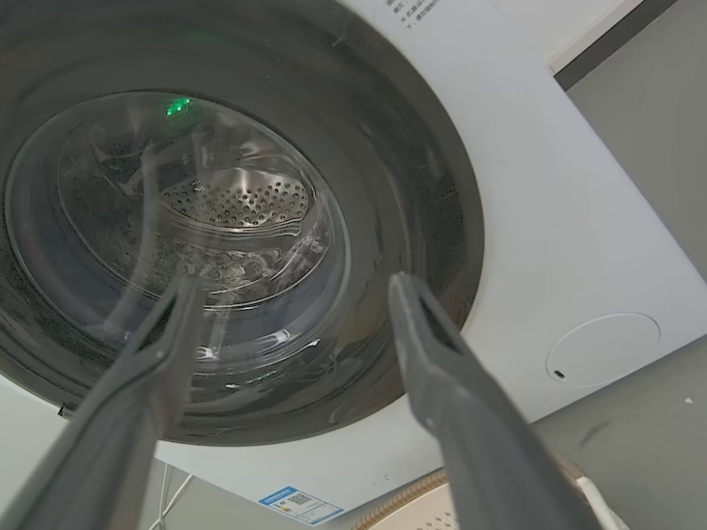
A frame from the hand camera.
Question: Depth check: which is nearer the camera, point x=702, y=310 or point x=292, y=472?
Answer: point x=702, y=310

Question: whats closer to the camera point x=549, y=270 or point x=442, y=153
Answer: point x=442, y=153

Question: How far off is point x=226, y=167 from whoever took this picture?
Answer: approx. 0.410 metres

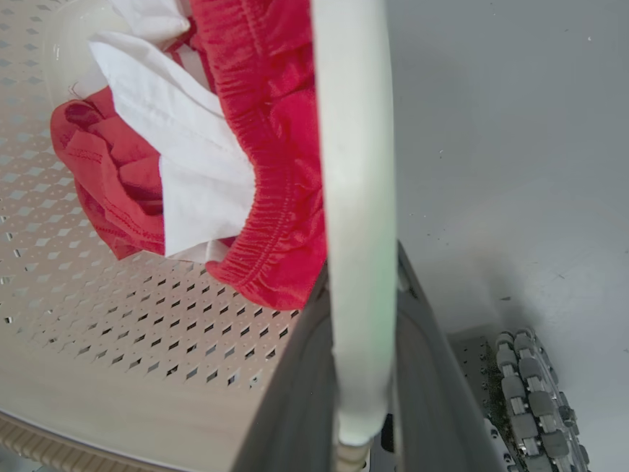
Question: Depth check: which is nearer the camera, point x=196, y=379 or point x=21, y=3?
Answer: point x=196, y=379

Question: whats closer to the camera point x=161, y=277 or point x=260, y=29
Answer: point x=260, y=29

Question: How far off is point x=125, y=44 from whoever took this picture?
Answer: approx. 0.177 metres

